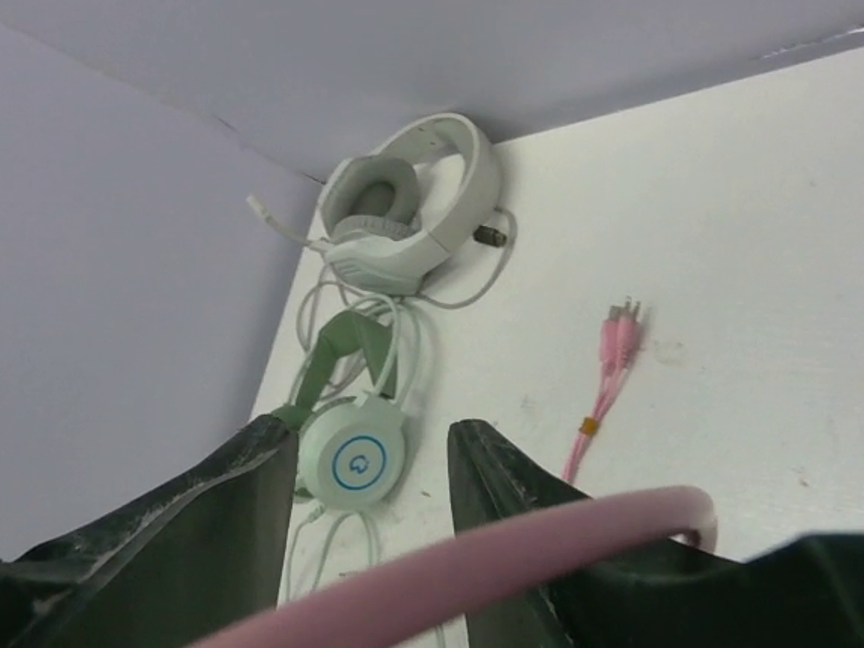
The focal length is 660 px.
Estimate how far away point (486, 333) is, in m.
0.588
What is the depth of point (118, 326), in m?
0.833
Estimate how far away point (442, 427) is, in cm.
59.6
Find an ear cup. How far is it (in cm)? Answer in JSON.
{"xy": [376, 187], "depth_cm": 70.7}
